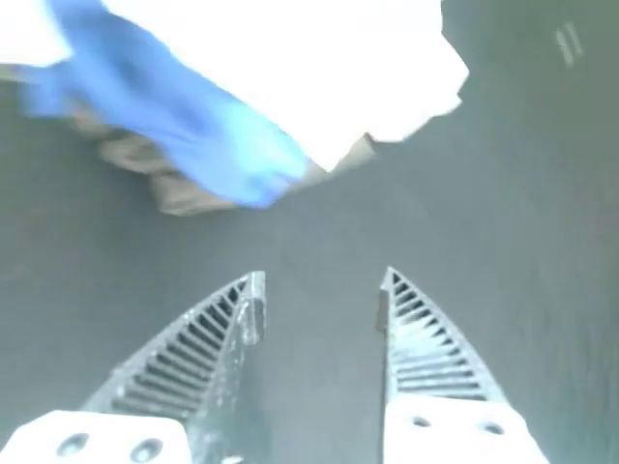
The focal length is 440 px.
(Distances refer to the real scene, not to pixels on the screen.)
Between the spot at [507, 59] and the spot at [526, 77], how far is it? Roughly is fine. 2 centimeters
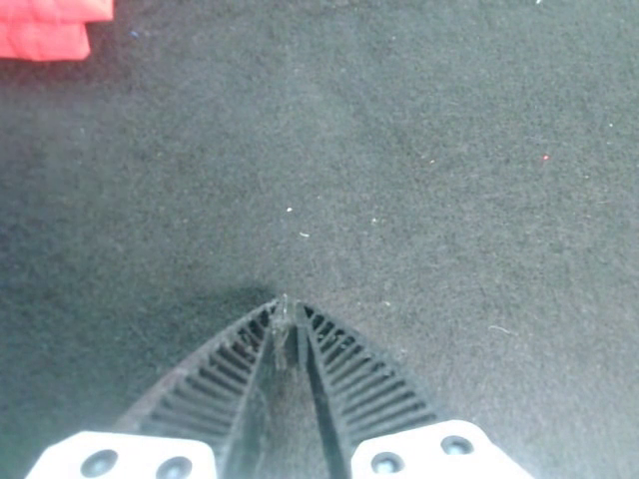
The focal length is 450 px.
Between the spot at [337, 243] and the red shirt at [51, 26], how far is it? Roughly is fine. 11 centimeters
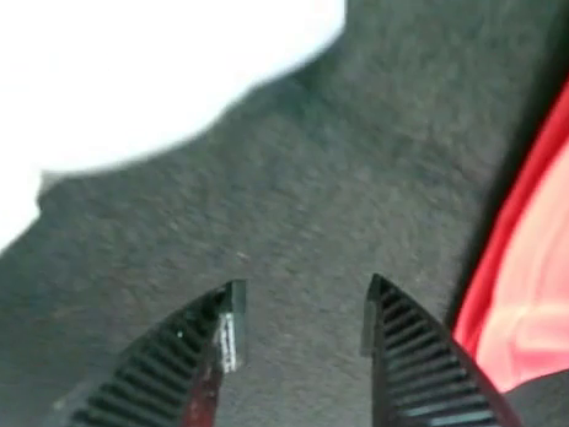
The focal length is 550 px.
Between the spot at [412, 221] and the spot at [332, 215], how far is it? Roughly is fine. 3 centimeters
